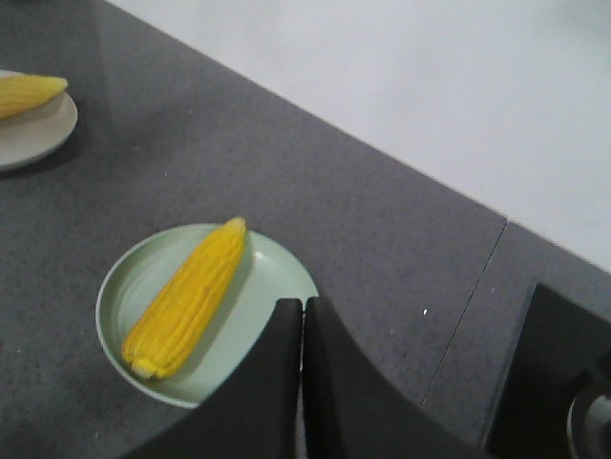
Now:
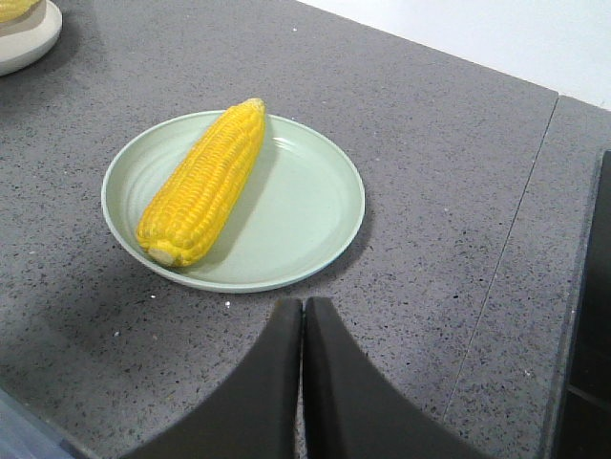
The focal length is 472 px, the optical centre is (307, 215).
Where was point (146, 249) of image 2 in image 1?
[129, 363]
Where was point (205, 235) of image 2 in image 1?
[180, 355]
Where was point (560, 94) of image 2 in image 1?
[509, 220]
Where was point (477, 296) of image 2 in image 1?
hidden
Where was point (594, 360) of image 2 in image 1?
out of view
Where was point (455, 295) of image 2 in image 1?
hidden
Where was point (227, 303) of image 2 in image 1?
hidden
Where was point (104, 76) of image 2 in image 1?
[109, 172]
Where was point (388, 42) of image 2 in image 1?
[364, 153]
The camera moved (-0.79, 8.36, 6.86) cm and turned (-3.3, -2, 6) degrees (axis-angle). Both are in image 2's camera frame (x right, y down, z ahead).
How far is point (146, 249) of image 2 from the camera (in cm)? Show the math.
In image 1: (129, 363)
Lens distortion: small
Corrected for the turn = (129, 363) rotated by (3.3, 2, -6) degrees = (165, 348)
Shift in y = 348 - 249 = 99 px
Pixels from centre = 348 - 215 = 133 px
Depth = (focal length · move down - pixels from centre · move ahead) / shift = (472 · 8.36 - 133 · 6.86) / 99 = (3945.92 - 912.38) / 99 = 3033.54 / 99 = 30.6 cm
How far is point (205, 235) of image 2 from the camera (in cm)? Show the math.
In image 1: (180, 355)
Lens distortion: small
Corrected for the turn = (180, 355) rotated by (3.3, 2, -6) degrees = (213, 336)
Shift in y = 336 - 235 = 101 px
Pixels from centre = 336 - 215 = 121 px
Depth = (focal length · move down - pixels from centre · move ahead) / shift = (472 · 8.36 - 121 · 6.86) / 101 = (3945.92 - 830.06) / 101 = 3115.86 / 101 = 30.9 cm
